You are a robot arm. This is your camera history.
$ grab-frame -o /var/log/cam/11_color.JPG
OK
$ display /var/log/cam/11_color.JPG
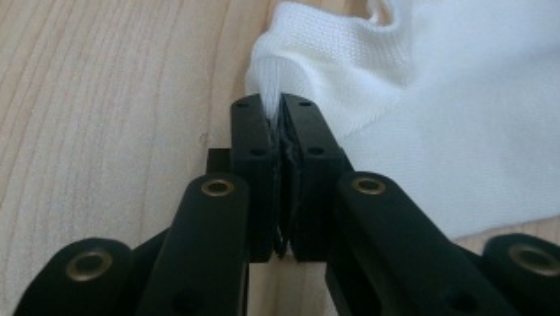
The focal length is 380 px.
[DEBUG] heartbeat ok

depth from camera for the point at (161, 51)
11.8 centimeters
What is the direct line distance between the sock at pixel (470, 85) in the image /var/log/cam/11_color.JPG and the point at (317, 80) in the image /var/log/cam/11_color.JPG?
4.2 centimeters
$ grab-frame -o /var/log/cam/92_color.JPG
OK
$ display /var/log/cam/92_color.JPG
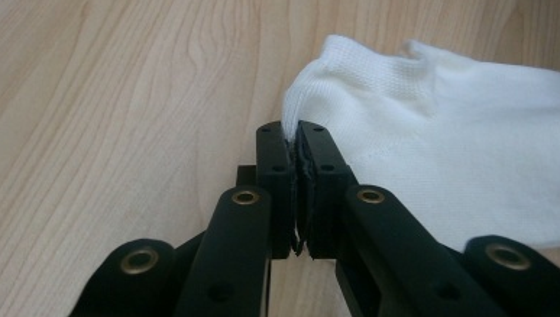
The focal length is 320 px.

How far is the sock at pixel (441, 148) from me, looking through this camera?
12.5 centimeters
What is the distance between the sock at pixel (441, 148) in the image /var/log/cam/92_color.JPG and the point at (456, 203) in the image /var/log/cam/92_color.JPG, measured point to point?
2.2 centimeters
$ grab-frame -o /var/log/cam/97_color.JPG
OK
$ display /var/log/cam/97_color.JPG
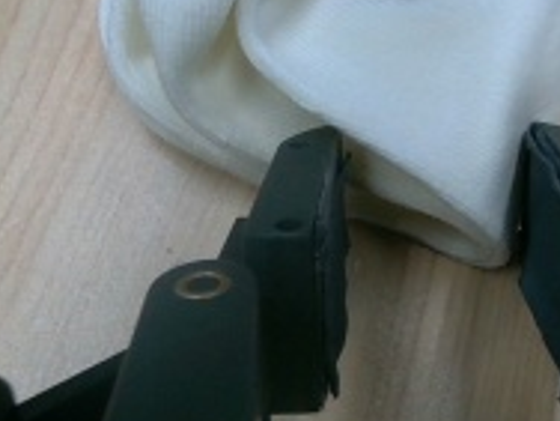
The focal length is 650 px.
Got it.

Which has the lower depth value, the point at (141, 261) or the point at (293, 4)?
the point at (293, 4)
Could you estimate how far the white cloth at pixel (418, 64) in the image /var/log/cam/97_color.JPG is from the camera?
8.5 centimeters
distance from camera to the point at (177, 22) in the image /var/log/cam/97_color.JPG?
8.6 centimeters
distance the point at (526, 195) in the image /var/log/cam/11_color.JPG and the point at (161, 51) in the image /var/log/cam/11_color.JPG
11.0 centimeters
